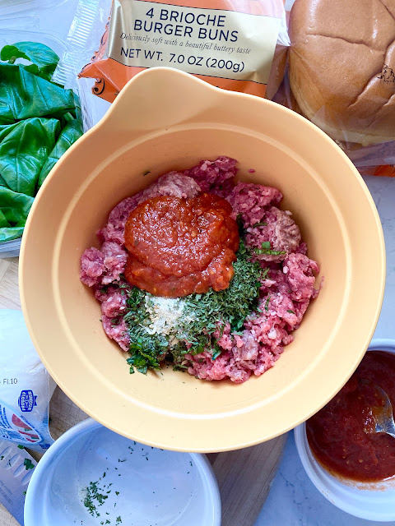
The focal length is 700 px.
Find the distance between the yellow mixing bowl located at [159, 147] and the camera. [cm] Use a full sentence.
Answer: The depth of the yellow mixing bowl located at [159, 147] is 48.5cm.
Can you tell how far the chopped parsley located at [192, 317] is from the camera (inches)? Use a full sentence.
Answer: The z-distance from the camera to the chopped parsley located at [192, 317] is 19.4in.
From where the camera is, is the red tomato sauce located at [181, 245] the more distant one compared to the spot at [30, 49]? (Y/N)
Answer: N
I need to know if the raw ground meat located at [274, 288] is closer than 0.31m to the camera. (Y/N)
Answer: N
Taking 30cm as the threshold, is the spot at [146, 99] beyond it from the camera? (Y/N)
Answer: Y
